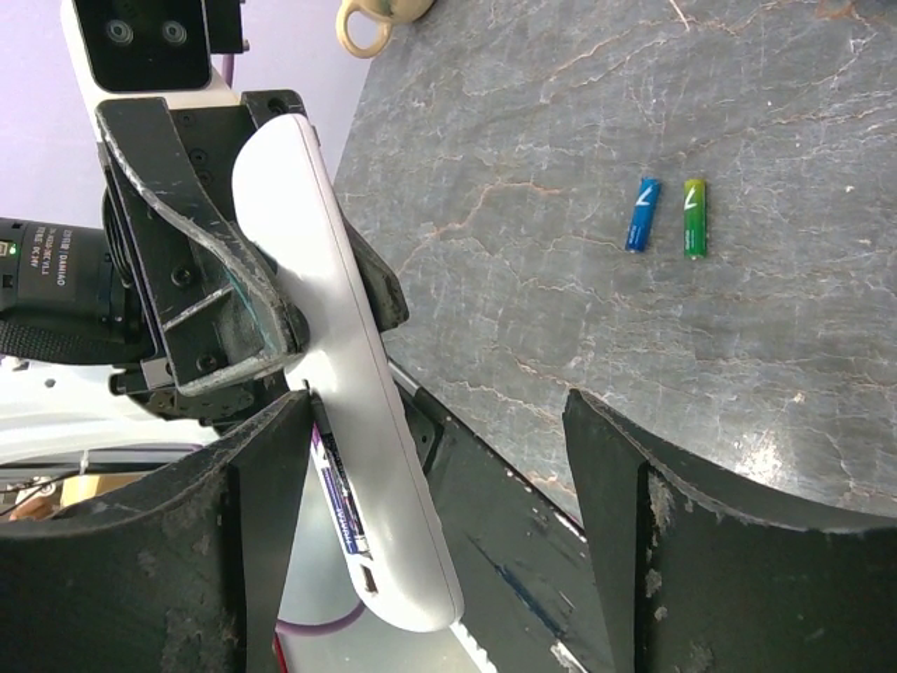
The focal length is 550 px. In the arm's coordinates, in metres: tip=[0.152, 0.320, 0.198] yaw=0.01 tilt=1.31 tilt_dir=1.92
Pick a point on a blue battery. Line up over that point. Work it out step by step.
Blue battery: pixel (649, 192)
Where the gripper would land: (437, 404)
Error right in the image ~ -0.024 m (measured in the arm's xy plane; from this camera angle, the point appears right of the landing spot)
Error up in the image ~ 0.139 m
Image right, in the arm's axes = (cos(yaw), sin(yaw)) = (cos(0.01), sin(0.01)) = (1.000, 0.010)
Image up, in the arm's axes = (-sin(yaw), cos(yaw)) = (-0.010, 1.000)
Move = error right * image right + error up * image up = -0.024 * (1.000, 0.010) + 0.139 * (-0.010, 1.000) = (-0.025, 0.139) m
New position = tip + move = (0.152, 0.320) + (-0.025, 0.139) = (0.127, 0.459) m
Length of the move = sqrt((-0.025)**2 + 0.139**2) = 0.141 m
Lined up to begin with (within 0.02 m)? 0.141 >= 0.02, so no
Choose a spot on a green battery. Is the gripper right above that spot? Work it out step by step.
Green battery: pixel (695, 188)
Where the gripper would land: (437, 404)
Error right in the image ~ 0.003 m
Error up in the image ~ 0.130 m
Image right, in the arm's axes = (cos(yaw), sin(yaw)) = (cos(0.01), sin(0.01)) = (1.000, 0.010)
Image up, in the arm's axes = (-sin(yaw), cos(yaw)) = (-0.010, 1.000)
Move = error right * image right + error up * image up = 0.003 * (1.000, 0.010) + 0.130 * (-0.010, 1.000) = (0.002, 0.130) m
New position = tip + move = (0.152, 0.320) + (0.002, 0.130) = (0.154, 0.450) m
Length of the move = sqrt(0.002**2 + 0.130**2) = 0.130 m
Lined up (within 0.02 m)? 0.130 >= 0.02, so no
